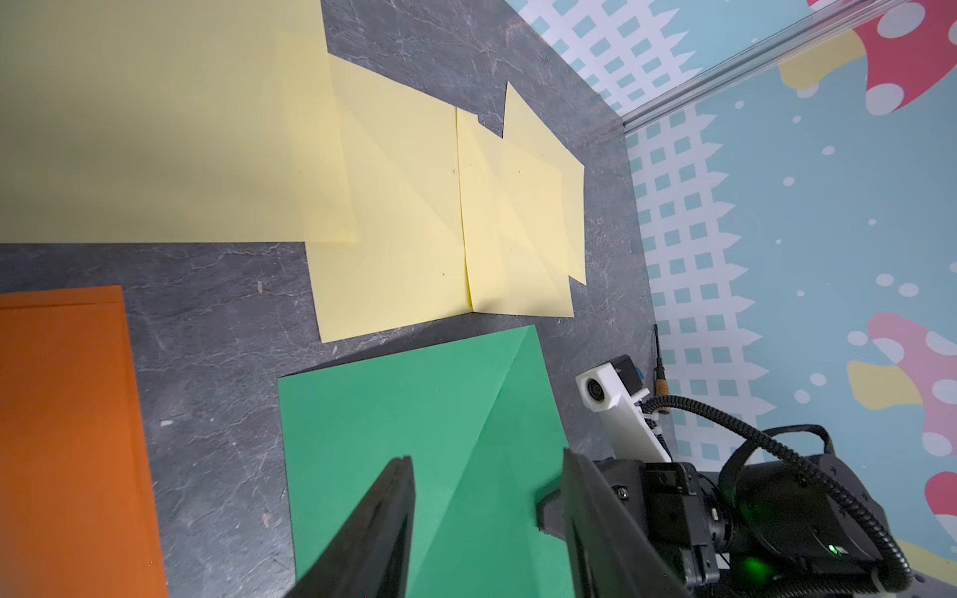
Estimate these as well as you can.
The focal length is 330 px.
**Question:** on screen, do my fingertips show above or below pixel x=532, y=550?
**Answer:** above

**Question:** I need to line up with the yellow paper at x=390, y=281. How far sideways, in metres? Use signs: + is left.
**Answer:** 0.068

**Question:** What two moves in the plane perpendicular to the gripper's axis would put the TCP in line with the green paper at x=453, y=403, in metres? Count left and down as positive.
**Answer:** [0.021, 0.092]

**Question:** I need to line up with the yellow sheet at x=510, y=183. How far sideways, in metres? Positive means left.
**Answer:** -0.031

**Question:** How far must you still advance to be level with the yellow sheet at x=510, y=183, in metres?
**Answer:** 0.324

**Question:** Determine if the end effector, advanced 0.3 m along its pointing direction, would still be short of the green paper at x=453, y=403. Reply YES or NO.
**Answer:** NO

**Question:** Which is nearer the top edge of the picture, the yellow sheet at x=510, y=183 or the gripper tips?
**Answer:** the yellow sheet at x=510, y=183

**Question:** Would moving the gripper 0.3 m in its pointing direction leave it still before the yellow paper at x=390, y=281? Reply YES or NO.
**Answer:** NO

